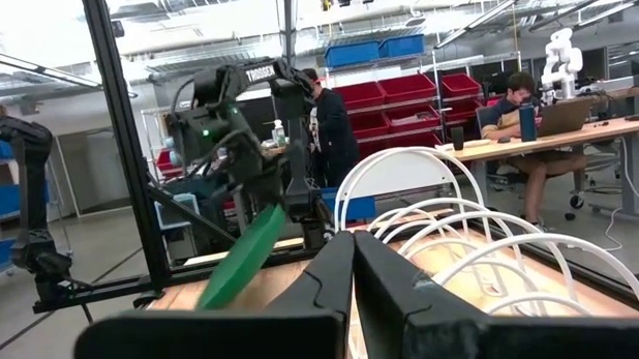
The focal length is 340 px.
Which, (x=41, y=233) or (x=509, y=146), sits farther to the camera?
(x=509, y=146)

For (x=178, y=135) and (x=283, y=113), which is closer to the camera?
(x=178, y=135)

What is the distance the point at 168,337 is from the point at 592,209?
345.9 centimetres

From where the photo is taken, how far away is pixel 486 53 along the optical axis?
179.90 inches

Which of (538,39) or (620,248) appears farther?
(538,39)

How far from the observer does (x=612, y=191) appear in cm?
297.4

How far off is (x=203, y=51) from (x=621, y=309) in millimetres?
4952

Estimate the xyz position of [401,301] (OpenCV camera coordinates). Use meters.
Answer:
(0.015, 0.022, 0.061)

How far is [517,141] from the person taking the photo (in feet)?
7.635

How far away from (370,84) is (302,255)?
3055mm

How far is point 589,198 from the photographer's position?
9.631 ft

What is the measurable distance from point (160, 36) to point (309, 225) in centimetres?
439.8

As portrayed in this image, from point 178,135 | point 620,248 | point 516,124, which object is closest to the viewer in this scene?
point 178,135

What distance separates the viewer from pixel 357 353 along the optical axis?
1.344 feet

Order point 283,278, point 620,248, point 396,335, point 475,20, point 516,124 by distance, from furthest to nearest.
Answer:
point 475,20 → point 516,124 → point 620,248 → point 283,278 → point 396,335

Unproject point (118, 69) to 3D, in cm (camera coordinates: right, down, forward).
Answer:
(-40.9, -22.2, 67.7)

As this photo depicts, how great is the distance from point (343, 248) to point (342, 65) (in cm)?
346.7

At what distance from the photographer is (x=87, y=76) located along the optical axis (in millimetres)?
4489

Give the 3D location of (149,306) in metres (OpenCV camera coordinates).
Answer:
(-0.334, 0.250, 0.650)

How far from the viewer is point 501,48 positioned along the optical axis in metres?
4.579

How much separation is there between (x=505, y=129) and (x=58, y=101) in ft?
17.738

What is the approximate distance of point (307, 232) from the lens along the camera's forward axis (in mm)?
762

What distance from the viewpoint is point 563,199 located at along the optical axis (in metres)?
3.025
